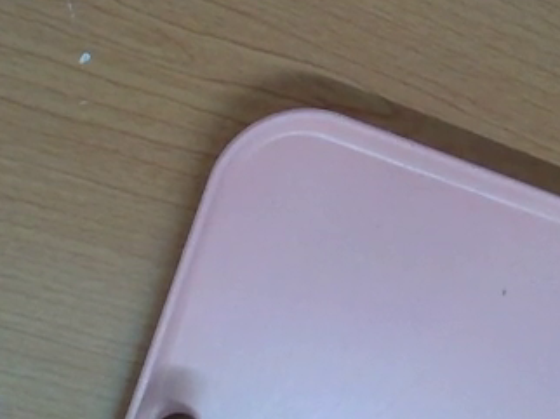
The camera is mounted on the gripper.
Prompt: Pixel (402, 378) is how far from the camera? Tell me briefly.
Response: Estimated at 264 millimetres.

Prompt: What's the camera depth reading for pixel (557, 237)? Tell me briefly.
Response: I'd say 260 millimetres.

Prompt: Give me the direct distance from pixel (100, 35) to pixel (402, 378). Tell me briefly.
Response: Looks like 167 millimetres.

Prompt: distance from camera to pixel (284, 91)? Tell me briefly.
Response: I'd say 235 millimetres.

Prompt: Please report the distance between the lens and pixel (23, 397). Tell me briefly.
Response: Maybe 246 millimetres.

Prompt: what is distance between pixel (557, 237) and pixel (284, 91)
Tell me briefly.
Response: ~121 millimetres

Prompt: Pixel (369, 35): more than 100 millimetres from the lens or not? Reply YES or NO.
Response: YES

